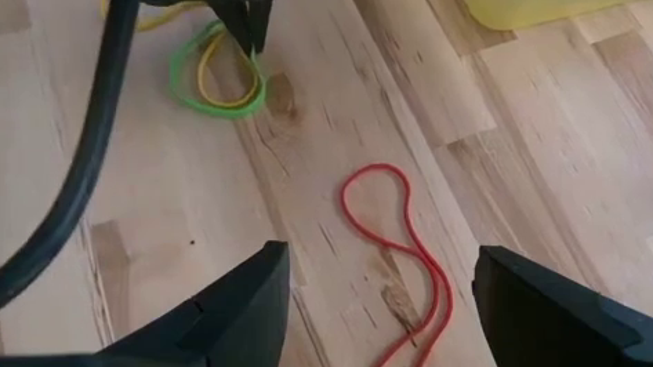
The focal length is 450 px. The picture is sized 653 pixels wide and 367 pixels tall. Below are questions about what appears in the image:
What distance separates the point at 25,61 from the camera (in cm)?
24.6

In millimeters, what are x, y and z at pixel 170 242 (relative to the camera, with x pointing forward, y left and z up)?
(215, 73, -28)

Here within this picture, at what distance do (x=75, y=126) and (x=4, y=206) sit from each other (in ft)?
0.163

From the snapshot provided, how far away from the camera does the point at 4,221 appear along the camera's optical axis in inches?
8.45

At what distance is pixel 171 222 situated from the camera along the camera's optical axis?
0.218m

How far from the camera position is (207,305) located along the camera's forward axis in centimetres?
7.3

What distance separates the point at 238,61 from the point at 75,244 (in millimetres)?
125

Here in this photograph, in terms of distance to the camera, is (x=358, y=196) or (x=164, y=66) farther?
(x=164, y=66)

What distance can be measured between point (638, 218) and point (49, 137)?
30.9 centimetres

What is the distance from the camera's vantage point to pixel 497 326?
9.0 cm

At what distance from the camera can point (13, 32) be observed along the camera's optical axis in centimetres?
25.3

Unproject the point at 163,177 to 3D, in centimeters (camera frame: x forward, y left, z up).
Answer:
(22.6, 8.1, 0.3)

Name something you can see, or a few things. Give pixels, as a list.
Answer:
- long red band (392,249)

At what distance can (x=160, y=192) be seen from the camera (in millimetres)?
223

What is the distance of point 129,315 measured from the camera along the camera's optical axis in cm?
20.2

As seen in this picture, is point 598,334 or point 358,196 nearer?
point 598,334

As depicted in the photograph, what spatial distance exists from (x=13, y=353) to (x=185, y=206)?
9.6 cm

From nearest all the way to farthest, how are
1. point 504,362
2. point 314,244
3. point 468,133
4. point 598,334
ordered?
point 598,334 < point 504,362 < point 314,244 < point 468,133
